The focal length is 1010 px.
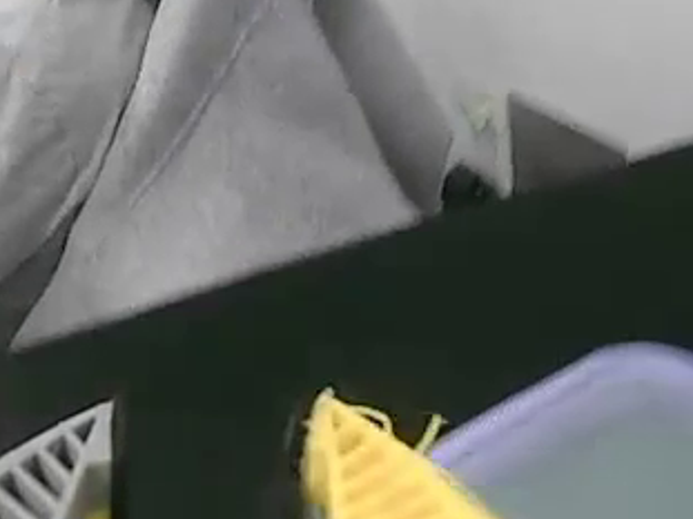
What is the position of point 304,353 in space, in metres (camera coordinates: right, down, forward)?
(-0.018, 0.039, 0.428)

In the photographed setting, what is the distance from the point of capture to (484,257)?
464 mm

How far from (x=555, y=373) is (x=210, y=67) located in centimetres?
24.5

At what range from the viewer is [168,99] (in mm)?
523

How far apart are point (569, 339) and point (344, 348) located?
0.09 meters

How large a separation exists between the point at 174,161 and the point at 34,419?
0.17 m

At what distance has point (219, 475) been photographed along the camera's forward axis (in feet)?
1.24

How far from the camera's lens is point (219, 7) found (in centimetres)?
53.6

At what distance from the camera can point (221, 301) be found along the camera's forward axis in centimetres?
46.4

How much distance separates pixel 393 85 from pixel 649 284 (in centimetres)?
19.3

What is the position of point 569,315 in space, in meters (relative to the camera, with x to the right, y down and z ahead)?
(0.086, 0.021, 0.425)

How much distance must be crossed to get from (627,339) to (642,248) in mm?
60

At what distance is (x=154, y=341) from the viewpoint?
447mm

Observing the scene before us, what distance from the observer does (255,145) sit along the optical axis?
21.25 inches

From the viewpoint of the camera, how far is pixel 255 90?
1.769ft

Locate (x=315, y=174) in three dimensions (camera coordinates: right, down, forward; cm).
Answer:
(-1.6, -4.5, 54.8)

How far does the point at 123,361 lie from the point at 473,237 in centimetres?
16.8

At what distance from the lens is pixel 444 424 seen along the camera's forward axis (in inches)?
15.17
